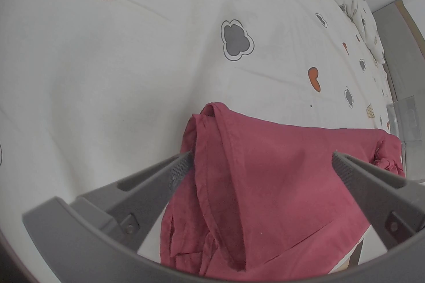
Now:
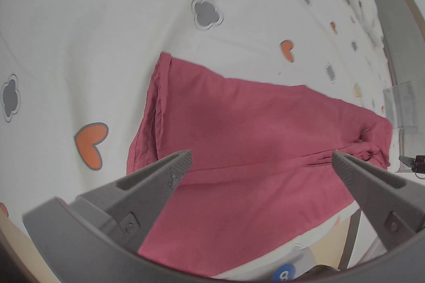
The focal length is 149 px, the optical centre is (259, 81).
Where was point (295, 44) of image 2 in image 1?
[319, 71]
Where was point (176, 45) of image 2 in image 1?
[205, 82]
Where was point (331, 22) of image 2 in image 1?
[343, 42]
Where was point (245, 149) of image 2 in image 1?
[292, 200]
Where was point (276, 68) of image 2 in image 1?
[307, 100]
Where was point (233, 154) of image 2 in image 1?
[281, 208]
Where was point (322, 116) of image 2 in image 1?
[352, 148]
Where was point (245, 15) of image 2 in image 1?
[274, 42]
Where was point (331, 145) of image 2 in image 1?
hidden
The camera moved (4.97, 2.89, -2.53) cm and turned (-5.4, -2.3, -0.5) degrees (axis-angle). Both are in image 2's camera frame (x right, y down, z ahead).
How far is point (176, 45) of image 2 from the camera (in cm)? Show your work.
In image 1: (205, 82)
Lens distortion: too large to triangulate
Estimated depth ≈ 14.8 cm
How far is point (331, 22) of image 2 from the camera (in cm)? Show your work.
In image 1: (343, 42)
Lens distortion: too large to triangulate
Estimated depth ≈ 40.6 cm
